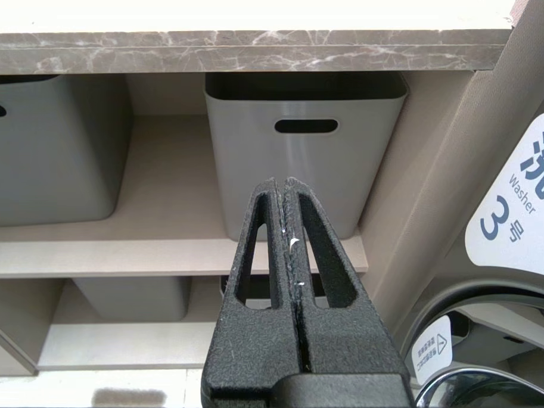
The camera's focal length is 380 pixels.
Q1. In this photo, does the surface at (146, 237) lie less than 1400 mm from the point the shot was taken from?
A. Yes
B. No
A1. A.

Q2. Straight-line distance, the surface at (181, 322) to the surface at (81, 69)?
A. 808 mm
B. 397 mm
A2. A.

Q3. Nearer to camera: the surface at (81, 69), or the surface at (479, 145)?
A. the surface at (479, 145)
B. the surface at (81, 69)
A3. B.

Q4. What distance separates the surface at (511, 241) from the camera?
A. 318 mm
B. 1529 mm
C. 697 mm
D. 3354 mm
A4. A.

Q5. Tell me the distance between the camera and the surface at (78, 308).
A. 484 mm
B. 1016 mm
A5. B.

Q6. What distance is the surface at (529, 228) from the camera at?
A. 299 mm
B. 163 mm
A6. A.

